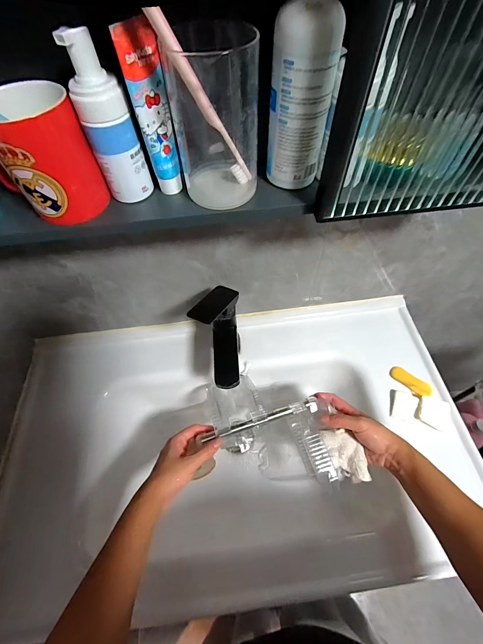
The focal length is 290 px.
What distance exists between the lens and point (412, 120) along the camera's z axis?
30.8 cm

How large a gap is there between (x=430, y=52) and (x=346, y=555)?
2.312 ft

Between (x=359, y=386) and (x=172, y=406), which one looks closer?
(x=359, y=386)

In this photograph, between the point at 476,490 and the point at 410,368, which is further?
the point at 410,368

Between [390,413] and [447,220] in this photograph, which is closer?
[447,220]

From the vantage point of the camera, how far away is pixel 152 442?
622 millimetres

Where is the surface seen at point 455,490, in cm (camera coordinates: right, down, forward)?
(27.0, 21.2, 36.9)

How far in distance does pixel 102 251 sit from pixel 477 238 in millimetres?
646

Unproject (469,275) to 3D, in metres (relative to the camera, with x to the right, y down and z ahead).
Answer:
(0.491, -0.100, 0.631)

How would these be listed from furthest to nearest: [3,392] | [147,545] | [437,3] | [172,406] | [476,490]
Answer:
[172,406], [3,392], [476,490], [147,545], [437,3]

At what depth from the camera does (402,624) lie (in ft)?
3.397

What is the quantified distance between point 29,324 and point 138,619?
0.518 metres

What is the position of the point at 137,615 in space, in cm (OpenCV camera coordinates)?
(-15.3, 43.4, 43.2)

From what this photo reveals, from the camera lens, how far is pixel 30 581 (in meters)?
0.430

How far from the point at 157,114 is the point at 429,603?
157.5cm

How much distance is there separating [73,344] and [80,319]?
0.069 meters

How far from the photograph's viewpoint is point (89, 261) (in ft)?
1.507

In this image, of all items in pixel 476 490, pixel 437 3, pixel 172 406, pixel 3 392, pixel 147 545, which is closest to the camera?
pixel 437 3

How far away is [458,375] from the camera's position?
1115 mm

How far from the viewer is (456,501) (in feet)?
1.152

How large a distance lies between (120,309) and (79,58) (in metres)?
0.403

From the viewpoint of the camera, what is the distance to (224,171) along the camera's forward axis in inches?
13.80

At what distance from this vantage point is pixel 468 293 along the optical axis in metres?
0.687
